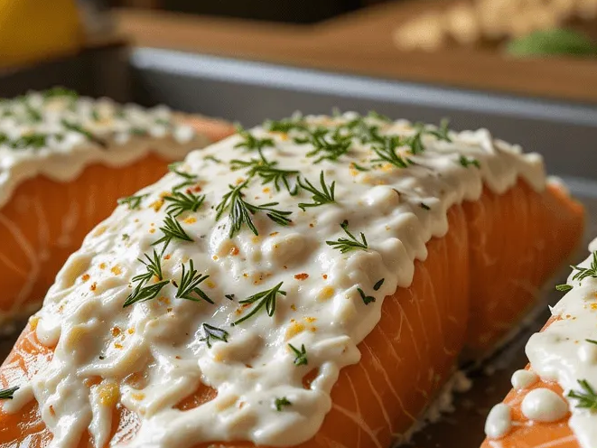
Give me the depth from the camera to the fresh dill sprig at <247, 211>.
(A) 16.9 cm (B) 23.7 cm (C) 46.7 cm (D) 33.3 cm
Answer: D
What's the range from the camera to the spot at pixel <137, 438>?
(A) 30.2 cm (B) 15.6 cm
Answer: A
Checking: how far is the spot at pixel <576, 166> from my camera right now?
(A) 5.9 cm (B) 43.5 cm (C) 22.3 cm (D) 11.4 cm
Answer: B
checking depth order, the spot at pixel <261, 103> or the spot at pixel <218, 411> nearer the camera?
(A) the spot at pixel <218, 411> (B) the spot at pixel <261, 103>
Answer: A
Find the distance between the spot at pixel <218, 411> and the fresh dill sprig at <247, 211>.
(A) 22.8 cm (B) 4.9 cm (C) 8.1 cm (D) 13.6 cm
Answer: B
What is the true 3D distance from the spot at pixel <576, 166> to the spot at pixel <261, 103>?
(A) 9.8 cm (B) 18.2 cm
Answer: A
